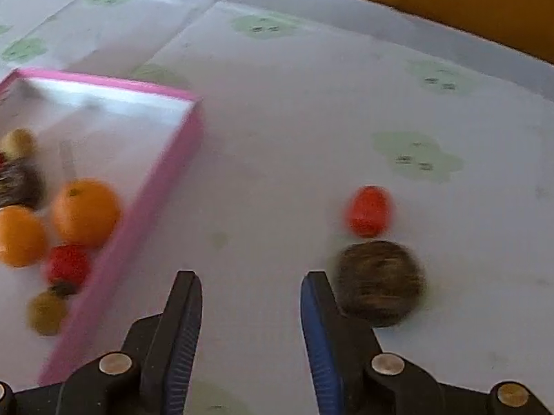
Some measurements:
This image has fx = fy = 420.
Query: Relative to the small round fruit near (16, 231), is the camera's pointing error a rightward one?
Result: Yes
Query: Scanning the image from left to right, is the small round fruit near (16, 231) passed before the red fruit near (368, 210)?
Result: Yes
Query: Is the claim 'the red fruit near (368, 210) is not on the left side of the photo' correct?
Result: Yes
